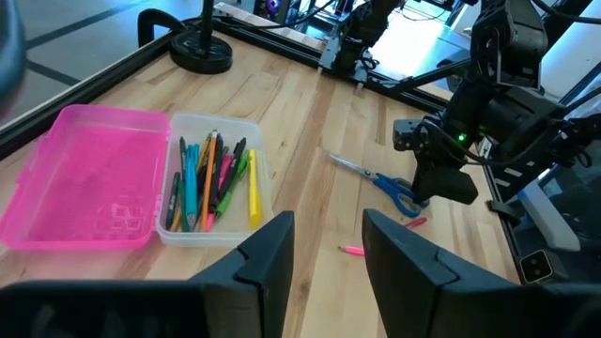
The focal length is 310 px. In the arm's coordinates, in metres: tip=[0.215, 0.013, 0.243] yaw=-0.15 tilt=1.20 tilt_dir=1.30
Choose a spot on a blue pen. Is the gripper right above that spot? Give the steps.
Blue pen: pixel (192, 148)
Going straight down, the gripper lands: below the picture
Gap right in the picture ≈ -0.108 m
Gap up in the picture ≈ 0.276 m
Picture right, in the arm's axes = (cos(yaw), sin(yaw)) = (cos(-0.15), sin(-0.15)) = (0.989, -0.149)
Picture up, in the arm's axes = (-sin(yaw), cos(yaw)) = (0.149, 0.989)
Move = gap right · picture right + gap up · picture up = -0.108 · (0.989, -0.149) + 0.276 · (0.149, 0.989) = (-0.066, 0.289) m
Goal = tip + move = (0.215, 0.013) + (-0.066, 0.289) = (0.149, 0.302) m
Length of the move = √((-0.066)² + 0.289²) = 0.296 m
Lined up (within 0.02 m)? 0.296 ≥ 0.02, so no
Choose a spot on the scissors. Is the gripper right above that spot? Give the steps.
Scissors: pixel (395, 187)
Going straight down, the gripper lands: below the picture
Gap right in the picture ≈ 0.222 m
Gap up in the picture ≈ 0.299 m
Picture right, in the arm's axes = (cos(yaw), sin(yaw)) = (cos(-0.15), sin(-0.15)) = (0.989, -0.149)
Picture up, in the arm's axes = (-sin(yaw), cos(yaw)) = (0.149, 0.989)
Move = gap right · picture right + gap up · picture up = 0.222 · (0.989, -0.149) + 0.299 · (0.149, 0.989) = (0.264, 0.263) m
Goal = tip + move = (0.215, 0.013) + (0.264, 0.263) = (0.479, 0.276) m
Length of the move = √(0.264² + 0.263²) = 0.373 m
Lined up (within 0.02 m)? 0.373 ≥ 0.02, so no
